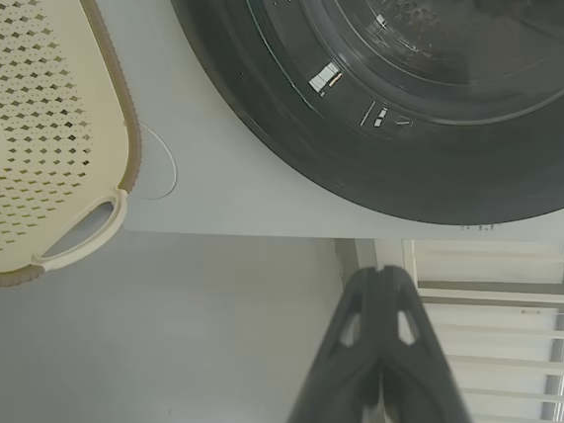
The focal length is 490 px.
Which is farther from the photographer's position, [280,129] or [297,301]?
[297,301]

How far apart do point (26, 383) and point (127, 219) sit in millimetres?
193

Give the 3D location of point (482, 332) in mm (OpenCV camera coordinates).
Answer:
(723, 450, 1646)

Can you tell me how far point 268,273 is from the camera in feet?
3.604

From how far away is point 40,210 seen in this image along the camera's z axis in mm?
465

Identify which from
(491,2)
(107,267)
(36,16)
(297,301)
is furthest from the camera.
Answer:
(297,301)

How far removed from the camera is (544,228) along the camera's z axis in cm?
43.0

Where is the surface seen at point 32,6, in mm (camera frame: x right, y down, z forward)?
(-202, -169, 434)

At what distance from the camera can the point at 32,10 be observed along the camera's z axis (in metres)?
0.436

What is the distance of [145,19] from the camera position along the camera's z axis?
0.448m

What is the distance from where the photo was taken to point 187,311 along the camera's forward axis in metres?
0.805

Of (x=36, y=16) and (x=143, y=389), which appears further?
(x=143, y=389)

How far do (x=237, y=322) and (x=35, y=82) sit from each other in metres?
0.601

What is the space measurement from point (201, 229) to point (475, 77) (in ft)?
1.152

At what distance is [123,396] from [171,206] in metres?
0.275

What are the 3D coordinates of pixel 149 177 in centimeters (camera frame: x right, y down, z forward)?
(-13.9, -3.7, 56.1)

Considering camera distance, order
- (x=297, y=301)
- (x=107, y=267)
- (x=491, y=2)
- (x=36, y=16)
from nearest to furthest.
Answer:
(x=491, y=2)
(x=36, y=16)
(x=107, y=267)
(x=297, y=301)

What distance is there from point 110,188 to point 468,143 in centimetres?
32.6

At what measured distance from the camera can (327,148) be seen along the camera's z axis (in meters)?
0.420

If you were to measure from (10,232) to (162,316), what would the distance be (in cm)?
33.8

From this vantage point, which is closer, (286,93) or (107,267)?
(286,93)

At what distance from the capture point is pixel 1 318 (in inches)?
20.42

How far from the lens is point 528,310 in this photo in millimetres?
1531
